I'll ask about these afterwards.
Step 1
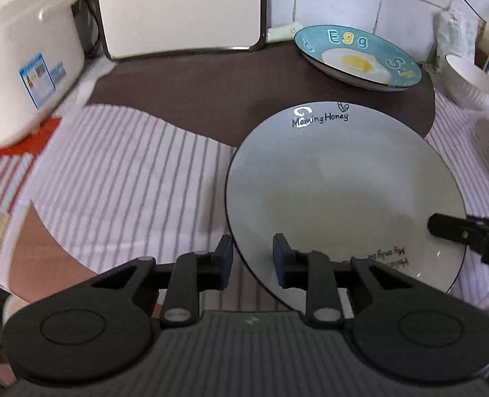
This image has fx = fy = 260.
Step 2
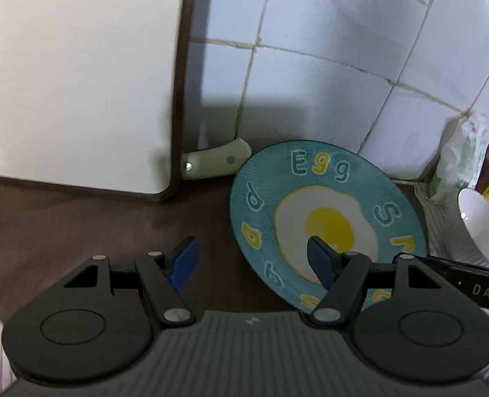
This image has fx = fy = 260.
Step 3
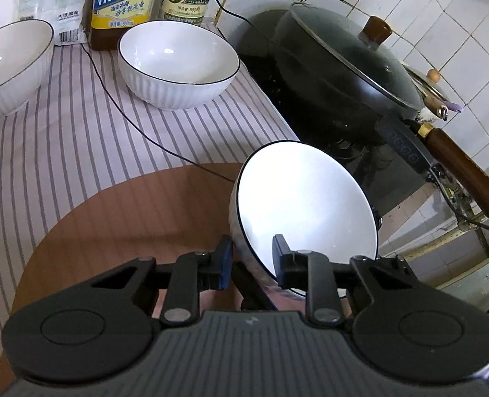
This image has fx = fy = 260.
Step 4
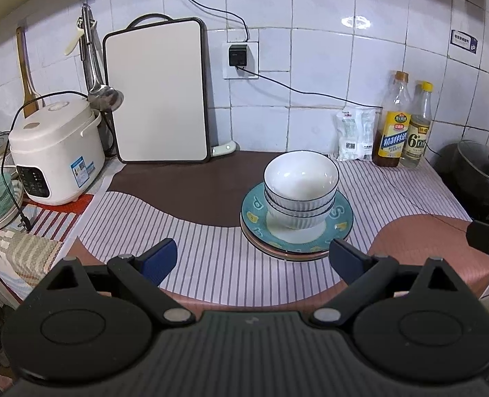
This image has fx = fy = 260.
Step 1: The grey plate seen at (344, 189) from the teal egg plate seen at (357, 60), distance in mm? 255 millimeters
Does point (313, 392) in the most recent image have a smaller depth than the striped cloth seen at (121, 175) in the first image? Yes
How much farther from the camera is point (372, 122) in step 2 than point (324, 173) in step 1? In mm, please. 39 millimeters
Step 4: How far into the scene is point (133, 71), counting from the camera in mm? 543 millimeters
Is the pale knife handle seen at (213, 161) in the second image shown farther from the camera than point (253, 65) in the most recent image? No
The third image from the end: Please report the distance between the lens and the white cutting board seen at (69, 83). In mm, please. 148 millimeters
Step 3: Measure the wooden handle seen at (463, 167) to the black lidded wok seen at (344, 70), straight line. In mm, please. 174 millimeters
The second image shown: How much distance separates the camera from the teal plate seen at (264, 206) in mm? 232 millimeters
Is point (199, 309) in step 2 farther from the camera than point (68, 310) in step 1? Yes
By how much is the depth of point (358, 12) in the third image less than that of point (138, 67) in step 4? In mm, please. 94 millimeters
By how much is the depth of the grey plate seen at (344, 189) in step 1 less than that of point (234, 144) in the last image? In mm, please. 455 millimeters
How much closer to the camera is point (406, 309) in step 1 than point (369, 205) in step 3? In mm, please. 130 millimeters
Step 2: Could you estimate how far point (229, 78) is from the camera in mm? 217 millimeters
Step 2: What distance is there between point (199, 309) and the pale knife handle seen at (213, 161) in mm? 130 millimeters
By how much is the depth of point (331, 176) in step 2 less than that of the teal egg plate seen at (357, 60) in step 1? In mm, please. 53 millimeters
